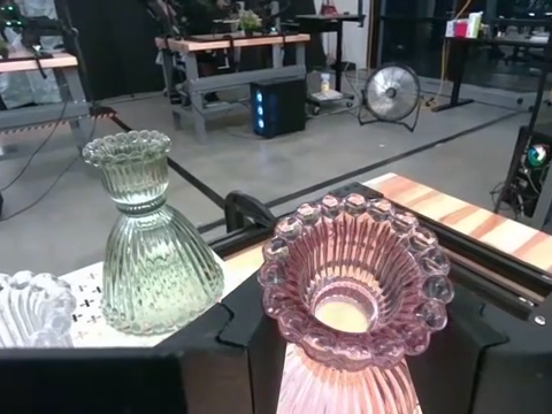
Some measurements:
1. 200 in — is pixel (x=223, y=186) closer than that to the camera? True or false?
true
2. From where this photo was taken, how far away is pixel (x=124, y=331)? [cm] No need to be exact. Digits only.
22
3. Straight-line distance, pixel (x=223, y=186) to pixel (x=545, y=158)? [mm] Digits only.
2056
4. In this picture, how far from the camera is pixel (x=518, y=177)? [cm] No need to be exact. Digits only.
210
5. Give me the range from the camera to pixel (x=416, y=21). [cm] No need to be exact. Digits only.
397
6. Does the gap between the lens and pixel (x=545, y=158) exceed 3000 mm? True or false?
false
